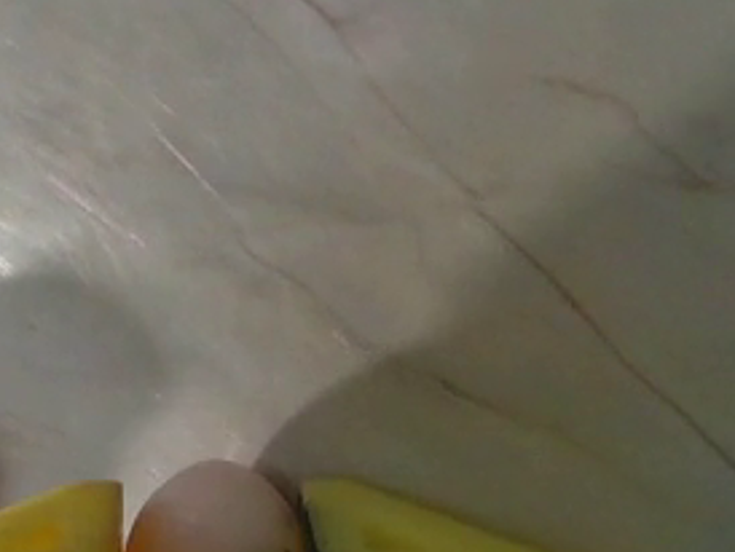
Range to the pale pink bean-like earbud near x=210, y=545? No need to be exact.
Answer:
9 centimetres
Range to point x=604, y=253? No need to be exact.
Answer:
7 centimetres
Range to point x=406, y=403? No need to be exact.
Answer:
9 centimetres
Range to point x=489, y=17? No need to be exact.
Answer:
7 centimetres
